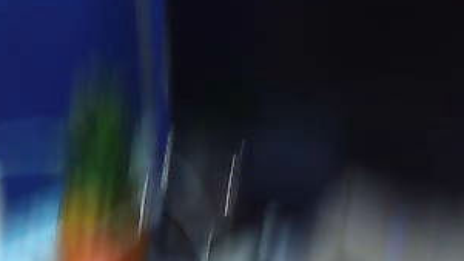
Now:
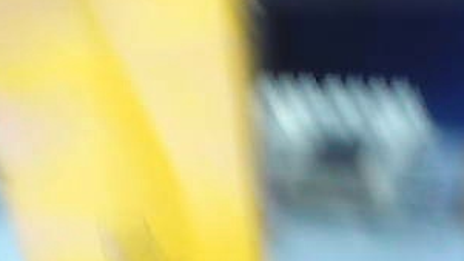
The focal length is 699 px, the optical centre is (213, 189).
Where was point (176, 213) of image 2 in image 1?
out of view
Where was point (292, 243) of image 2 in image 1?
out of view
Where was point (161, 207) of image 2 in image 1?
out of view
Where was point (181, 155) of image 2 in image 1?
out of view
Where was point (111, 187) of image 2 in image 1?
out of view
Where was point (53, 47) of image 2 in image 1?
out of view
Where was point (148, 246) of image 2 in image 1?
out of view
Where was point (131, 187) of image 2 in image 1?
out of view
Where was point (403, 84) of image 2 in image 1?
out of view
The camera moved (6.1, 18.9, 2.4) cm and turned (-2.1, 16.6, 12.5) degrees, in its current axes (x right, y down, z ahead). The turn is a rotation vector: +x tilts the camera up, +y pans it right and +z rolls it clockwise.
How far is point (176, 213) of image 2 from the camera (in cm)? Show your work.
Match in image 1: out of view, so can't triangulate
Depth by eye ≈ 27.2 cm
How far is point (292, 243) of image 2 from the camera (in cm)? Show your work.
Match in image 1: out of view, so can't triangulate
Depth by eye ≈ 48.4 cm
